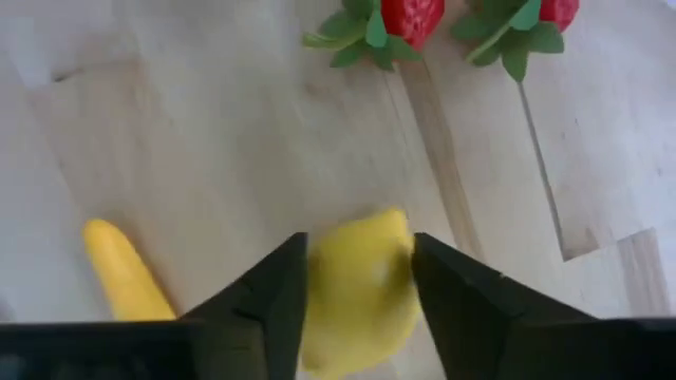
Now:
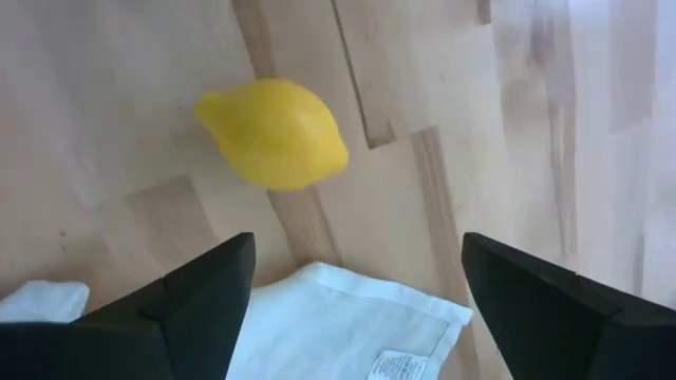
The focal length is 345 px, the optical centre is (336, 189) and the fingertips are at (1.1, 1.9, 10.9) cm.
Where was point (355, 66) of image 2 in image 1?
[549, 169]
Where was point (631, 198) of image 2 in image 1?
out of view
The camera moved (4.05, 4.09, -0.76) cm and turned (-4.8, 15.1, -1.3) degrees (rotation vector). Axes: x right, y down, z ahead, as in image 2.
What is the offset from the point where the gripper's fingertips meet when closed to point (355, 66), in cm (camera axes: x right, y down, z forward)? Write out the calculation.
In image 1: (549, 169)
Lens distortion: small
Without the rotation = (549, 169) rotated by (4.8, -15.1, 1.3) degrees = (440, 147)
Shift in x = 440 - 355 = 85 px
Pixels from centre = 440 - 336 = 104 px
Depth = (focal length * move right - pixels from centre * move ahead) / shift = (345 * 4.05 - 104 * (-0.76)) / 85 = (1397.25 - (-79.04)) / 85 = 1476.29 / 85 = 17.4 cm
Right of the camera = (x - centre x) * depth / focal length = (355 - 336) * 17.4 / 345 = 1.0 cm
Down from the camera = (y - centre y) * depth / focal length = (66 - 189) * 17.4 / 345 = -6.2 cm
From the fingertips = (right, down, depth) - fingertips = (1.0, -6.2, 17.4) - (1.1, 1.9, 10.9) = (-0.1, -8.1, 6.5) cm
If I closed now, would that point be between the fingertips? no
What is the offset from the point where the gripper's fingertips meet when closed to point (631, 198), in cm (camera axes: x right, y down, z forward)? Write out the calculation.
In image 1: out of view, so can't triangulate
Estimated depth ≈ 26.2 cm
Right of the camera ≈ 22.7 cm
Down from the camera ≈ 0.7 cm
From the fingertips = (right, down, depth) - fingertips = (22.7, 0.7, 26.2) - (1.1, 1.9, 10.9) = (21.6, -1.2, 15.3) cm
If I closed now, would that point be between the fingertips? no
